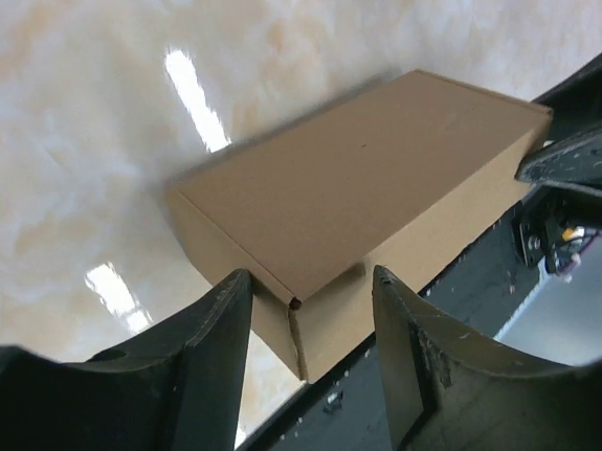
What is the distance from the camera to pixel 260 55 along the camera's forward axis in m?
0.22

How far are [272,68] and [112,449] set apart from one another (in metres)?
0.21

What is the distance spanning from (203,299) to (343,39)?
200mm

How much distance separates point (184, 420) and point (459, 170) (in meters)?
0.15

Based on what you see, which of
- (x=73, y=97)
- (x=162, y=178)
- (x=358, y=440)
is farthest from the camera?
(x=358, y=440)

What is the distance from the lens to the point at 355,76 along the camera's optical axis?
26.0cm

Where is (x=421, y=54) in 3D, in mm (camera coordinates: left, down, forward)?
(-86, -122, 290)

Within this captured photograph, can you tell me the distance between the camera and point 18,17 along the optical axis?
0.529 ft

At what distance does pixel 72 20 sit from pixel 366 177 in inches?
5.53

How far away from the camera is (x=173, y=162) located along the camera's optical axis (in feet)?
0.68

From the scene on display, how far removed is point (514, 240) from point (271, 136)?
0.30 metres

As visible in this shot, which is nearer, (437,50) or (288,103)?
(288,103)

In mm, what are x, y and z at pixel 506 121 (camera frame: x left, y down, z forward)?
(-105, -53, 206)

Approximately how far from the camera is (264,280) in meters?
0.14

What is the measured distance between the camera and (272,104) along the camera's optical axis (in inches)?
9.08

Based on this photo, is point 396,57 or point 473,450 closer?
point 473,450

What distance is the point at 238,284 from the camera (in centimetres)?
12.6

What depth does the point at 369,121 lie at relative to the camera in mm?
215

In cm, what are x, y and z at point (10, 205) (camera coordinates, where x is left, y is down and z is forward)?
(12.1, -0.8, 17.1)

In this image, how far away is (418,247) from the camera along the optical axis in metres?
0.17

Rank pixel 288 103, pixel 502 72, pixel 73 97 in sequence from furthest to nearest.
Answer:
pixel 502 72 → pixel 288 103 → pixel 73 97

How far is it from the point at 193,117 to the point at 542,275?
16.85 inches

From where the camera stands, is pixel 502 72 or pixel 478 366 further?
pixel 502 72
